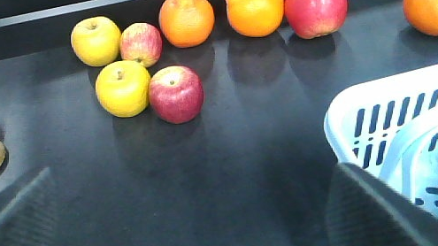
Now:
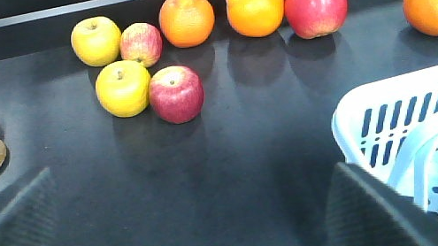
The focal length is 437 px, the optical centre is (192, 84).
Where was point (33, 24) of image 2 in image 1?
[32, 24]
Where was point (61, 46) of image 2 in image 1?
[61, 46]
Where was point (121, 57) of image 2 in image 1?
[121, 57]
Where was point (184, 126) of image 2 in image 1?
[184, 126]
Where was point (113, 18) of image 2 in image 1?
[113, 18]
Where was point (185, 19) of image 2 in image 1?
[185, 18]
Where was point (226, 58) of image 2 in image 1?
[225, 58]
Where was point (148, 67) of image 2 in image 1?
[148, 67]
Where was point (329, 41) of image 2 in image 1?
[329, 41]
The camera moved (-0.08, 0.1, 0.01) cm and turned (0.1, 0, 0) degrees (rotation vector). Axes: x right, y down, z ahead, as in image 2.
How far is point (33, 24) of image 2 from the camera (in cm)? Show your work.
Match in image 1: (32, 24)
Lens distortion: small
With the camera's turn undone = (32, 24) rotated by (-0.1, 0, 0) degrees = (32, 25)
Parallax in x = 32 - 33 = -1 px, too small to triangulate
Estimated depth ≈ 74.1 cm
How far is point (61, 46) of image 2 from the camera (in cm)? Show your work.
Match in image 1: (61, 46)
Lens distortion: small
With the camera's turn undone = (61, 46) rotated by (-0.1, 0, 0) degrees = (61, 47)
Parallax in y = 47 - 46 = 1 px, too small to triangulate
Estimated depth ≈ 78.2 cm
